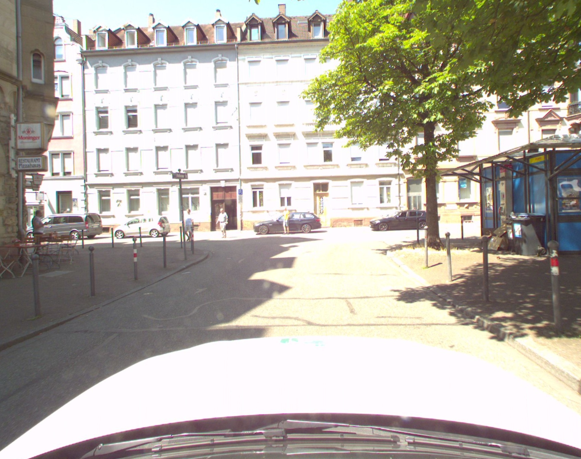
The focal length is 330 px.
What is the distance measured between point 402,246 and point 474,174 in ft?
14.3

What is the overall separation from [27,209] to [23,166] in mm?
1637

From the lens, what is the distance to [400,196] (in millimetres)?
27215

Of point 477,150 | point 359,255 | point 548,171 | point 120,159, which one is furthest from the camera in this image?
point 120,159

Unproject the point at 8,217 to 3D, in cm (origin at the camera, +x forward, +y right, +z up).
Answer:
(943, -770, 34)

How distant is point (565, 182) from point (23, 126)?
47.7 ft

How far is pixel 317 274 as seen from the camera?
812 cm

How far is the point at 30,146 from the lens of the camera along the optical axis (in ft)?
30.6

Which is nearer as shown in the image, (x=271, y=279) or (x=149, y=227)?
(x=271, y=279)

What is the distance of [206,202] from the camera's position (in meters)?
28.5

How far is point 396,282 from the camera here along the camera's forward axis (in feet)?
22.8

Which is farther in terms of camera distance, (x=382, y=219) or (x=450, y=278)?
(x=382, y=219)

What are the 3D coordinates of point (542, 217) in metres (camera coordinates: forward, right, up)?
(8.44, 6.58, 0.32)

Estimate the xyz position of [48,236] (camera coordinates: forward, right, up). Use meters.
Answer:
(11.63, -8.18, -0.20)

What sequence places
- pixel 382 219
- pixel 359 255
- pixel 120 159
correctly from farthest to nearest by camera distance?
pixel 120 159 > pixel 382 219 > pixel 359 255

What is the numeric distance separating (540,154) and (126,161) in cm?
2934

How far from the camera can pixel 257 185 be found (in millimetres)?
28253

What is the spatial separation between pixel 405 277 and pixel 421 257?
1830 millimetres

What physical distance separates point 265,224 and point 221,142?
929cm

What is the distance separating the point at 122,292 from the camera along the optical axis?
7.14m

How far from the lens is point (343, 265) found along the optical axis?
29.8 ft

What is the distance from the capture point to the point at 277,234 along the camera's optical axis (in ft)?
76.5

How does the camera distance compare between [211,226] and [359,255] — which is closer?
[359,255]
